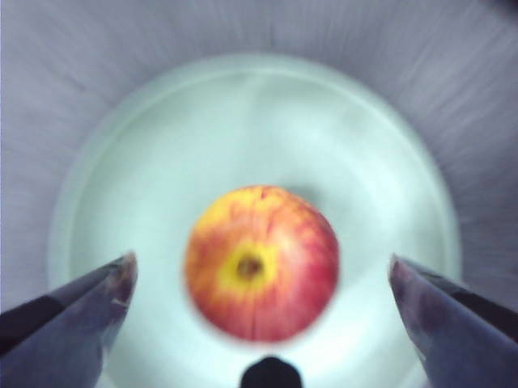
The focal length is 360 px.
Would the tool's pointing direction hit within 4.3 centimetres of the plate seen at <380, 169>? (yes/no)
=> no
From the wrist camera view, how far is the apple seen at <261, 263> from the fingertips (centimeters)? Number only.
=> 0.3
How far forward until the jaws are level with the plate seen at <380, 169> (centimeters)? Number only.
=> 7.0
